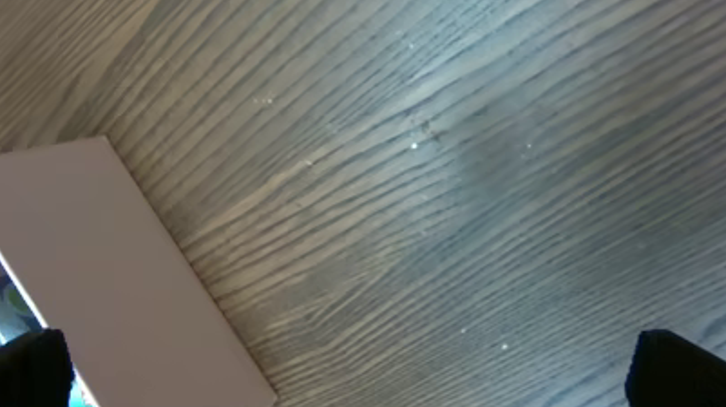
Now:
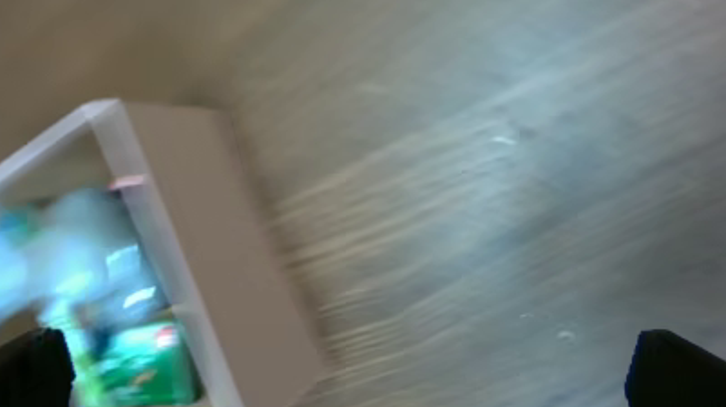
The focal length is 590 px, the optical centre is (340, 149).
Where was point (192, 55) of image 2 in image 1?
[69, 81]
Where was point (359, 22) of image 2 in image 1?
[243, 27]
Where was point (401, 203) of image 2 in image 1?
[317, 224]
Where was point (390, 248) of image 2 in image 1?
[312, 274]
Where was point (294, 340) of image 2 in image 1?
[219, 390]
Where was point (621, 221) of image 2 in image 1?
[552, 222]
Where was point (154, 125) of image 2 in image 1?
[20, 184]
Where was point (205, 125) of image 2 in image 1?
[90, 164]
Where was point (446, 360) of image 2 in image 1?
[386, 385]
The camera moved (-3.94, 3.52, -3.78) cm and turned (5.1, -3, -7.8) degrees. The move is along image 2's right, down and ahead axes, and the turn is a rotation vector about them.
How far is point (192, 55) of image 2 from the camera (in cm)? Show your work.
Match in image 1: (69, 81)
Lens distortion: small
Without the rotation = (69, 81) rotated by (-5.1, 3, 7.8) degrees = (115, 102)
Shift in x = 115 - 192 = -77 px
Pixels from centre = 115 - 340 = -225 px
Depth = (focal length * move right - pixels from centre * move ahead) / shift = (590 * (-3.94) - (-225) * (-3.78)) / (-77) = (-2324.6 - 850.5) / (-77) = -3175.1 / (-77) = 41.2 cm
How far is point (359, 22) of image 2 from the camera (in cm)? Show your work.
Match in image 1: (243, 27)
Lens distortion: small
Without the rotation = (243, 27) rotated by (-5.1, 3, 7.8) degrees = (289, 72)
Shift in x = 289 - 359 = -70 px
Pixels from centre = 289 - 340 = -51 px
Depth = (focal length * move right - pixels from centre * move ahead) / shift = (590 * (-3.94) - (-51) * (-3.78)) / (-70) = (-2324.6 - 192.78) / (-70) = -2517.38 / (-70) = 36.0 cm
